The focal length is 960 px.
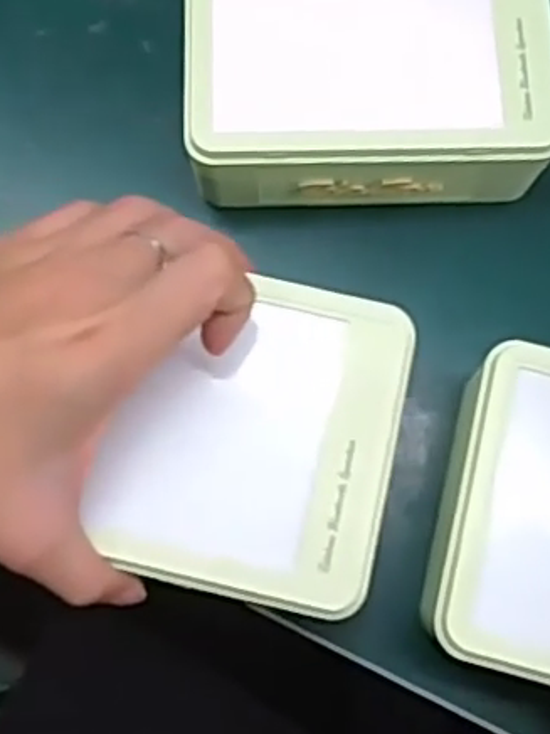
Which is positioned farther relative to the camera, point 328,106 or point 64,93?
point 64,93

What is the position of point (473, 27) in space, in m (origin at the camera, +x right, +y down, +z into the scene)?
(0.076, -0.129, 0.353)

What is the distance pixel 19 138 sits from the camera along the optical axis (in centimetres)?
40.6

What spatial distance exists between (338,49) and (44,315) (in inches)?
6.14

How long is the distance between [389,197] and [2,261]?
5.97 inches

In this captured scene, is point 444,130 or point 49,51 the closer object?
point 444,130

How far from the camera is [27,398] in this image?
27.8 cm

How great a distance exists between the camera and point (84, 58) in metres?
0.409

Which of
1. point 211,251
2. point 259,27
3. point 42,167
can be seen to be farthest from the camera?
point 42,167

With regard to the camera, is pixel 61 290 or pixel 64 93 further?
pixel 64 93

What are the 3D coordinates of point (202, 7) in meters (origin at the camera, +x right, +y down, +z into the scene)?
(-0.028, -0.137, 0.356)

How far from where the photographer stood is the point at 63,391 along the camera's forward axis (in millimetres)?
281

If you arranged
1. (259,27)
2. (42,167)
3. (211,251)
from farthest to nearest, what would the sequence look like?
(42,167) → (259,27) → (211,251)

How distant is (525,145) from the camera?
0.345 metres

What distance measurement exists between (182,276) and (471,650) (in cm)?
14.6

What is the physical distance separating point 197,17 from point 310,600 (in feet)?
0.700

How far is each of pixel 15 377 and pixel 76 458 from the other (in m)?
0.033

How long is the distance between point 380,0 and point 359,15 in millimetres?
11

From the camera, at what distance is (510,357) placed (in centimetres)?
32.5

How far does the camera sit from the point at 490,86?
34.8 centimetres

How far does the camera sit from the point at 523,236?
402mm

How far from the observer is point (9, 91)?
0.408 meters

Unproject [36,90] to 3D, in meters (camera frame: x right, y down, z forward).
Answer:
(-0.104, -0.120, 0.409)
